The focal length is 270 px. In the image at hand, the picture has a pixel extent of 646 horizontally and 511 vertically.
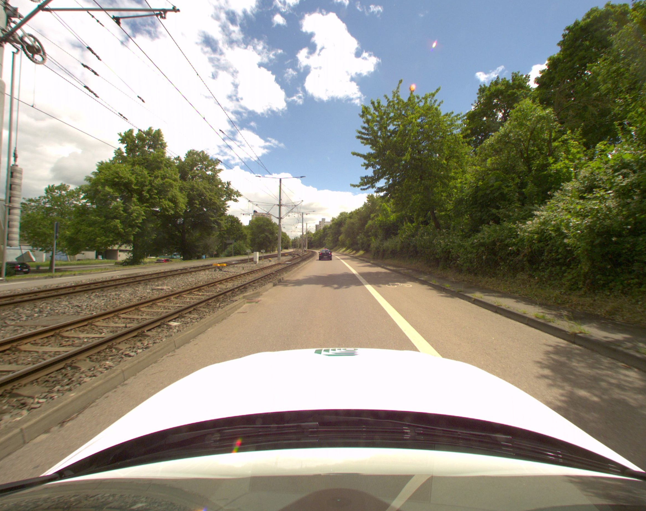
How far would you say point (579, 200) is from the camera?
6.57 meters

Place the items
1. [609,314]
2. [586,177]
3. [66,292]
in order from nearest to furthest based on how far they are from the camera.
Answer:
[609,314], [586,177], [66,292]

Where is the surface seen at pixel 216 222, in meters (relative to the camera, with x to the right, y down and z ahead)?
(-13.80, -4.33, 35.46)

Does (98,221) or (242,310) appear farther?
(98,221)

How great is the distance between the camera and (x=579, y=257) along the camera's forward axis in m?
5.76

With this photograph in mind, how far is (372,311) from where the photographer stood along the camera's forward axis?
6493mm

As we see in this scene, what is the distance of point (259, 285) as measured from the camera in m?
11.3

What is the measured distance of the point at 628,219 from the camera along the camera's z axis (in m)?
5.32

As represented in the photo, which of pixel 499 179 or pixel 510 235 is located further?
pixel 499 179

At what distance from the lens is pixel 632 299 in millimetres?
5039

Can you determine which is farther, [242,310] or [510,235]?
[510,235]

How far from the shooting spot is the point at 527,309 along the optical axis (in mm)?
5656

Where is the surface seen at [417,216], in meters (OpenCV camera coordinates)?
(6.44, -2.62, 17.73)

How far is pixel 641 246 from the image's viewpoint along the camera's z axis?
16.2 feet

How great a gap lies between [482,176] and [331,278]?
8314 mm

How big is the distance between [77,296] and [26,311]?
70.1 inches

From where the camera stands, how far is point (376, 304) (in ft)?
23.3

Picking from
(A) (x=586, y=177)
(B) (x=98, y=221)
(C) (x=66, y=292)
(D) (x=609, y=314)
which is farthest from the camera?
(B) (x=98, y=221)

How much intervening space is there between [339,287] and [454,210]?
719cm

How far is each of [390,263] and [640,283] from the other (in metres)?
17.9

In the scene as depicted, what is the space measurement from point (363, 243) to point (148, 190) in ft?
101

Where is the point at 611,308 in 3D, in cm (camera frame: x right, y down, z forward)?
(568, 103, 507)

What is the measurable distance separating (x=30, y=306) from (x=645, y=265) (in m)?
13.7
